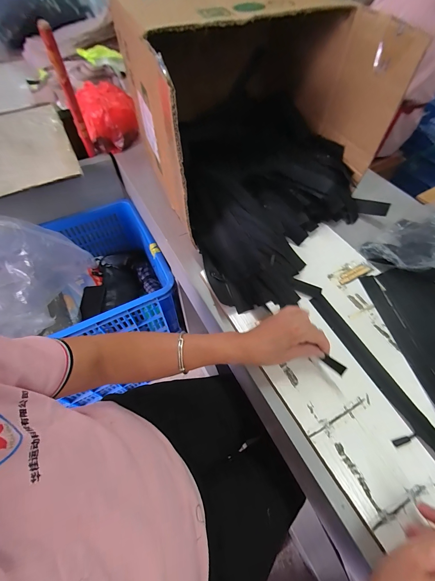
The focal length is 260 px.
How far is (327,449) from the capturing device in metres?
0.36

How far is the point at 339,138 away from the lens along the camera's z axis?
0.60 meters

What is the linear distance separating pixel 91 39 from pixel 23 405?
1.39 meters

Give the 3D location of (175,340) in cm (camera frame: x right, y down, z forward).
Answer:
(-6.2, 7.4, 38.9)

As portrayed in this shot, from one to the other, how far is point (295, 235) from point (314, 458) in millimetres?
399

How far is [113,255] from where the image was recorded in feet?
3.23

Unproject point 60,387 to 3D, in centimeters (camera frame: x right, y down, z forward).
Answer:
(-18.1, 11.2, 30.6)

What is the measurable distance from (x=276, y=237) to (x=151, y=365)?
32.4cm

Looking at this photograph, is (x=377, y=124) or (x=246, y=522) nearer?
(x=246, y=522)

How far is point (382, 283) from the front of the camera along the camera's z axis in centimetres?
51.2

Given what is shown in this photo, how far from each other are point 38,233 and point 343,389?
80.4 centimetres

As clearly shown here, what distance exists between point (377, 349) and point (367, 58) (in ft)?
1.71

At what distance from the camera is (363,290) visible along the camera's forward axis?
50.2 centimetres

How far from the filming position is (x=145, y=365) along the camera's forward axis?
0.39 metres

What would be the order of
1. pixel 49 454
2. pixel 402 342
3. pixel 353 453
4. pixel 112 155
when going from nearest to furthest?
1. pixel 49 454
2. pixel 353 453
3. pixel 402 342
4. pixel 112 155

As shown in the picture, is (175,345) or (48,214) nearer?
(175,345)

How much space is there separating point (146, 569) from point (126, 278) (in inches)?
30.55

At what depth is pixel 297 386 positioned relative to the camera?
16.17 inches

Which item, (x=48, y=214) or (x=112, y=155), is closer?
(x=112, y=155)

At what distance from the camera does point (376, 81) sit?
0.48 m

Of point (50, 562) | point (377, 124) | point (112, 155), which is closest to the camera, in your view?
point (50, 562)

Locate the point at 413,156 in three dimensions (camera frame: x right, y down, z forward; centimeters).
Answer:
(102.3, -69.6, 138.1)

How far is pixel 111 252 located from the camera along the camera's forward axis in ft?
3.22
